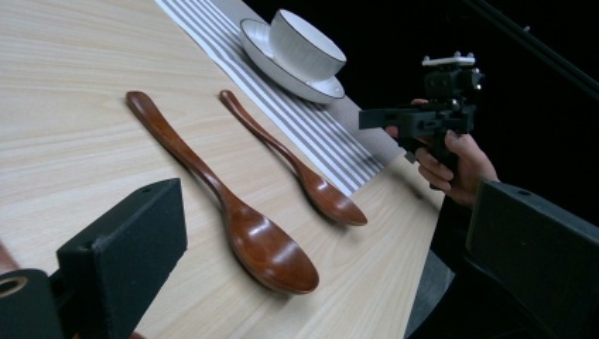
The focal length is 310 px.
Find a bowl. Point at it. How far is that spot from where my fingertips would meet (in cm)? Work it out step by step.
Where the fingertips would meet: pixel (325, 190), depth ≈ 11.4 cm
Bowl: pixel (307, 52), depth ≈ 39.2 cm
Forward = object depth − fingertip depth = 39.2 − 11.4 = 27.8 cm
Right of the fingertips ≈ 0.0 cm
Down from the fingertips ≈ -15.7 cm
Total distance = √(forward² + right² + down²) = √(27.8² + 0.0² + (-15.7)²) = 31.9 cm
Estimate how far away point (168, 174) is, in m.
0.193
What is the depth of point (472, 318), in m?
0.448
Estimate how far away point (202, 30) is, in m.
0.401
